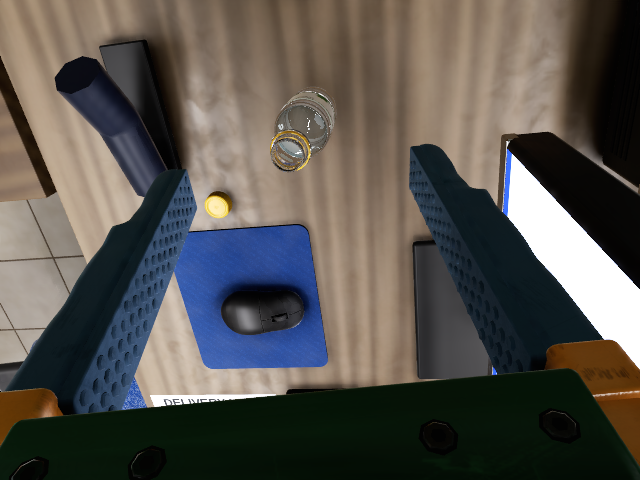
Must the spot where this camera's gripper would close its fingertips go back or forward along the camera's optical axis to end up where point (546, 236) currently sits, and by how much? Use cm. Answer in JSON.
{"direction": "forward", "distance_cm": 8.3}

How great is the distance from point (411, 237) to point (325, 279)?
4.91 inches

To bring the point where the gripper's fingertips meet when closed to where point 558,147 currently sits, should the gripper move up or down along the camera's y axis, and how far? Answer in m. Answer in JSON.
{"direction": "up", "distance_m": 0.036}

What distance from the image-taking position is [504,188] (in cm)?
33.3

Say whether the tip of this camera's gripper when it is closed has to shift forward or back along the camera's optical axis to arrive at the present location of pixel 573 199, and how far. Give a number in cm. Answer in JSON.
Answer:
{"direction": "forward", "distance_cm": 5.3}

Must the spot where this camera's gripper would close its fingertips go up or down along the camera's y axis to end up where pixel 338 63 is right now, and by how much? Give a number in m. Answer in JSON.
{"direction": "up", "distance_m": 0.159}

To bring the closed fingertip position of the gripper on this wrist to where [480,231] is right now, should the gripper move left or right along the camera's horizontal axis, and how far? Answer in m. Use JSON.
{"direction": "right", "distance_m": 0.047}

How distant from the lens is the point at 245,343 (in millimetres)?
644

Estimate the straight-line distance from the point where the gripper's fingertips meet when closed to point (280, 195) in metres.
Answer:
0.372

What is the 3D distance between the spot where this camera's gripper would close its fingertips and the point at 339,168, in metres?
0.351

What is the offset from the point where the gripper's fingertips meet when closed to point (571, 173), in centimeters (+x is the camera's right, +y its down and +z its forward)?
(14.6, -1.4, 8.0)

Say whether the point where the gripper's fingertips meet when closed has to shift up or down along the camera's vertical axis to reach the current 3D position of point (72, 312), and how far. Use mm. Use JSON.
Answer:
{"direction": "down", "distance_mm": 39}

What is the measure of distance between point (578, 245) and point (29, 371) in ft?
0.709

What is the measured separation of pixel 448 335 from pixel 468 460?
1.858ft

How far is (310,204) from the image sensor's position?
536mm

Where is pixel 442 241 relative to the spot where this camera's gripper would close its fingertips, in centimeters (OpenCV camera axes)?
(4.2, 2.4, -3.9)

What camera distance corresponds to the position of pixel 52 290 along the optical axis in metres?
1.609

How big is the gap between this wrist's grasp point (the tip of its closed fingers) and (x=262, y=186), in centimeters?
37.3

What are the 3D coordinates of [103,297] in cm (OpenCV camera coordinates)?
(-5.0, 1.3, 10.2)

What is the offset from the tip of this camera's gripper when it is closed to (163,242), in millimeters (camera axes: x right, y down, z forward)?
(-38, 24, -37)
